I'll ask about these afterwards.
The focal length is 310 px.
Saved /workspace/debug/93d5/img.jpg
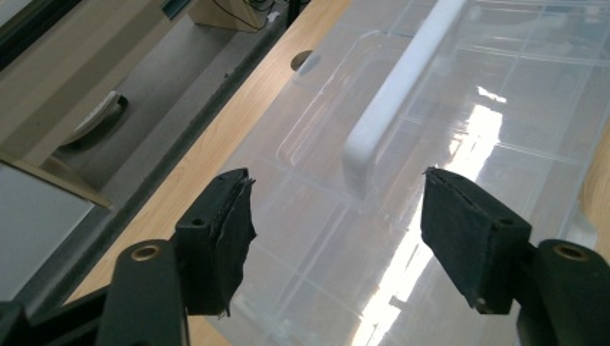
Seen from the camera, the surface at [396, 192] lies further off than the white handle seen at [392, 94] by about 0.22 meters.
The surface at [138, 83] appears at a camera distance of 1.82 meters.
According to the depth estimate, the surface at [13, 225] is 1.12 meters from the camera.
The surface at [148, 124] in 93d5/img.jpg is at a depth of 1.58 meters.
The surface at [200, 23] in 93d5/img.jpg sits 1.93 meters from the camera.
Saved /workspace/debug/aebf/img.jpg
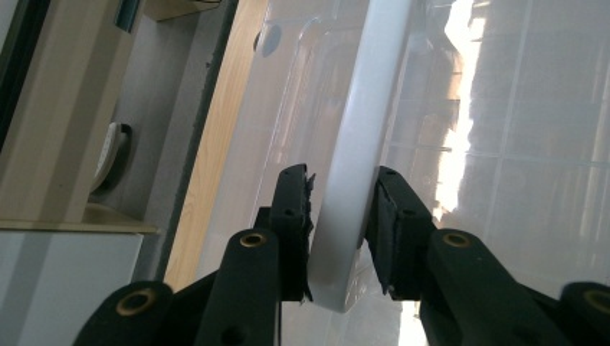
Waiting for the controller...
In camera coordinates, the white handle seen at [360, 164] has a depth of 0.09 meters.
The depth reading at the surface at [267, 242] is 0.07 meters.
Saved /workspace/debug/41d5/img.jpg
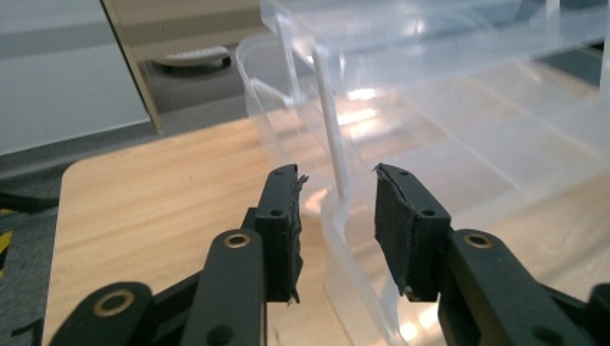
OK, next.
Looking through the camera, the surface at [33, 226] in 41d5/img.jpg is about 1.02 meters away.
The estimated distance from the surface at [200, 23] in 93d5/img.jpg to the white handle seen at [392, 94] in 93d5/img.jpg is 2.12 meters.
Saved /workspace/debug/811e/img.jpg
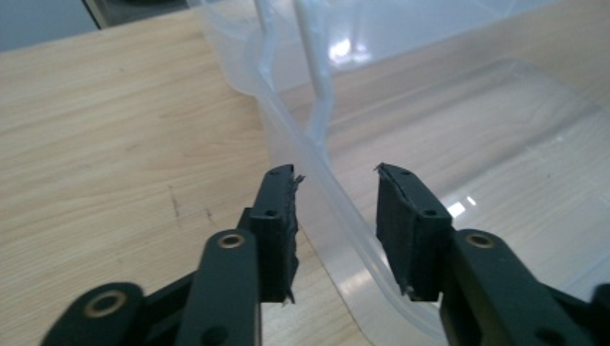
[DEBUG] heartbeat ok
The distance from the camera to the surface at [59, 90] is 0.31 meters.
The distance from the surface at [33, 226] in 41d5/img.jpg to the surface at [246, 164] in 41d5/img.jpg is 1.05 meters.
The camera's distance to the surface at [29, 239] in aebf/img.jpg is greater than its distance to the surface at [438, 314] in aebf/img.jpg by 0.98 meters.
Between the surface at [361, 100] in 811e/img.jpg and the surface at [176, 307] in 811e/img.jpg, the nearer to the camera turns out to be the surface at [176, 307] in 811e/img.jpg.
